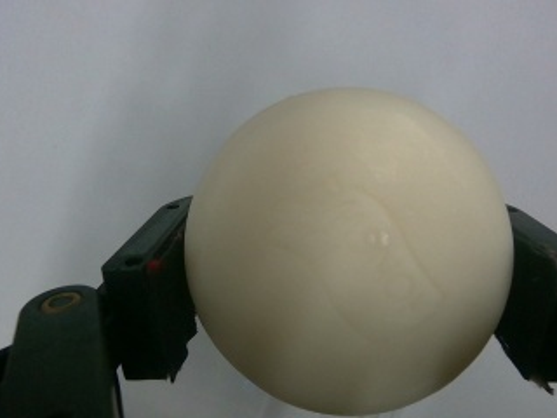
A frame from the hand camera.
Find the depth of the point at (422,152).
6.7 centimeters.
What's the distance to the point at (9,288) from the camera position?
18.8 centimeters.
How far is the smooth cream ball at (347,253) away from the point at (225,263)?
2.3 centimeters.
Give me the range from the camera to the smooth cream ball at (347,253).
6.6 centimeters.
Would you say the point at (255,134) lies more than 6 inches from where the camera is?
No.
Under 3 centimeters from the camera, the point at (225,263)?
No.
